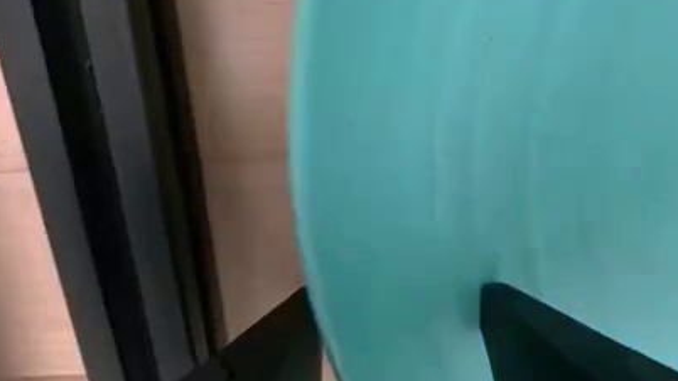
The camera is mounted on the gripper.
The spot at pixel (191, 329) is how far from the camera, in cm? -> I'd estimate 11.4cm.
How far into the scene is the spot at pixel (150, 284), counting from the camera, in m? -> About 0.109m from the camera.
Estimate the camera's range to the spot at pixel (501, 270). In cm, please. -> The camera is 10.7cm from the spot at pixel (501, 270).
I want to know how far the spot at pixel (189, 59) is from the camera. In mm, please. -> The camera is 97mm from the spot at pixel (189, 59).
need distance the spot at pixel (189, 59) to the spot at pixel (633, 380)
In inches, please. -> Somewhere around 3.3in.
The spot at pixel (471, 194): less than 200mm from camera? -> Yes.
